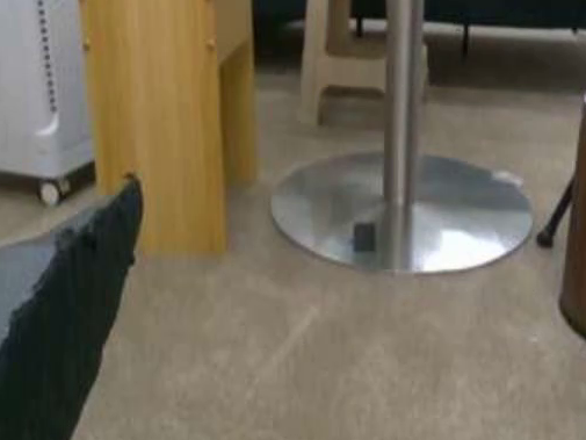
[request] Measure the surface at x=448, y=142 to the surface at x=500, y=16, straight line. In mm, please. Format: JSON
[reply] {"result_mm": 513}
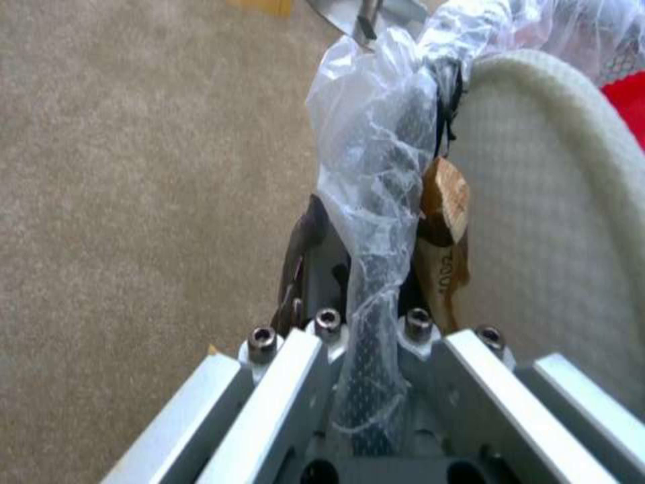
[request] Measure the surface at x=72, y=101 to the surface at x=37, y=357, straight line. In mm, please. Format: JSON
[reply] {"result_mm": 332}
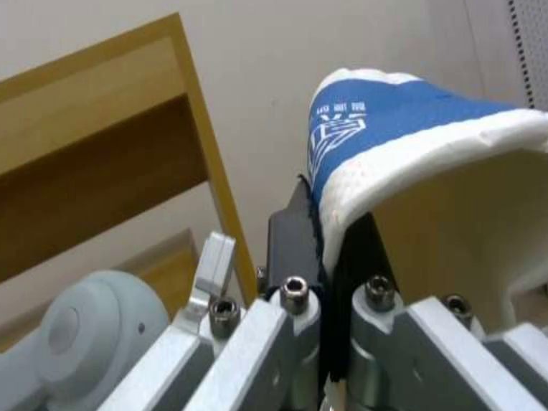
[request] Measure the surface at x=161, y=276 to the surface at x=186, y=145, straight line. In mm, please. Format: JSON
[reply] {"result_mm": 289}
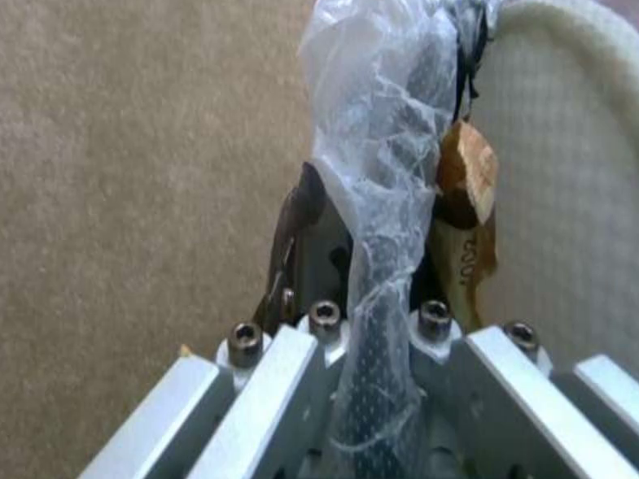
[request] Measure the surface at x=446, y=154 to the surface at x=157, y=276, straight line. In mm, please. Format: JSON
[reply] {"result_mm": 321}
